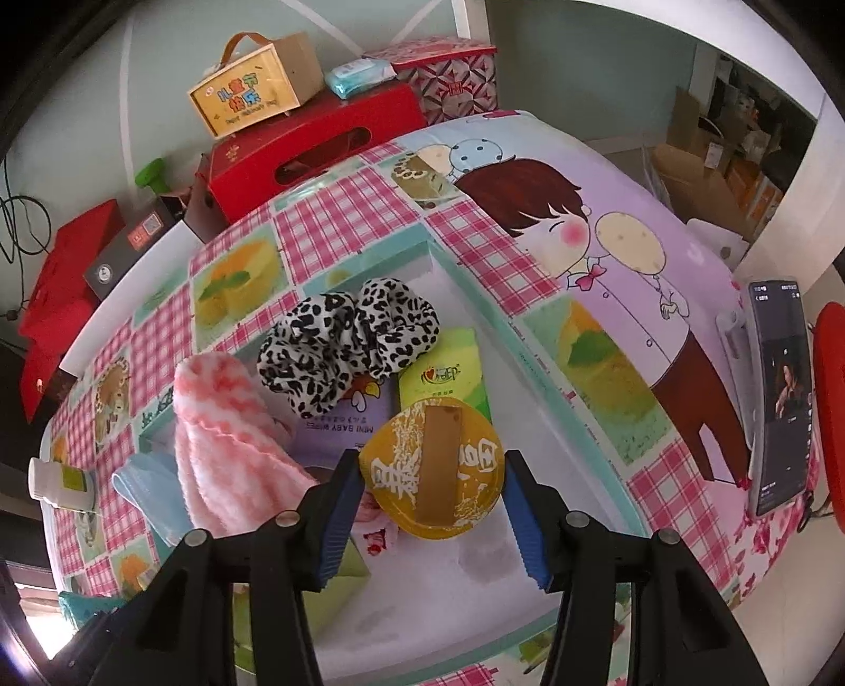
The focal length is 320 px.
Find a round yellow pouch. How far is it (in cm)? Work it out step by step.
Location: (433, 475)
Endpoints: (385, 510), (491, 424)
Size in the image = √((491 − 385)² + (510 − 424)²) = 136 px
Physical size ≈ 4.8 cm
Distance = focal length × physical size / size in the image = 320 × 4.8 / 136 = 11.3 cm
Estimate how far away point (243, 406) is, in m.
0.153
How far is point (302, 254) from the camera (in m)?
0.265
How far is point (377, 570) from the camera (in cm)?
15.7
